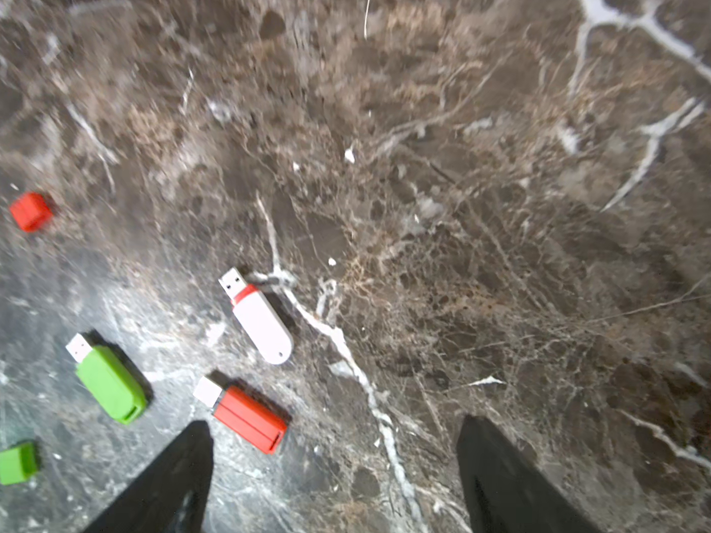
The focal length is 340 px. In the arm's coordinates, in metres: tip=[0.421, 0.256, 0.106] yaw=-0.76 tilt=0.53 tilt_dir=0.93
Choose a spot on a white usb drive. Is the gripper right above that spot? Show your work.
White usb drive: pixel (262, 317)
Spot straight below the gripper: (352, 354)
Error right in the image: about -0.049 m
Error up in the image: about 0.020 m
Image right, in the arm's axes = (cos(yaw), sin(yaw)) = (cos(-0.76), sin(-0.76)) = (0.725, -0.689)
Image up, in the arm's axes = (-sin(yaw), cos(yaw)) = (0.689, 0.725)
Move = error right * image right + error up * image up = -0.049 * (0.725, -0.689) + 0.020 * (0.689, 0.725) = (-0.022, 0.048) m
Target = tip + move = (0.421, 0.256) + (-0.022, 0.048) = (0.399, 0.304) m
Distance to move = sqrt((-0.022)^2 + 0.048^2) = 0.053 m
Lined up (within 0.02 m)? 0.053 >= 0.02, so no
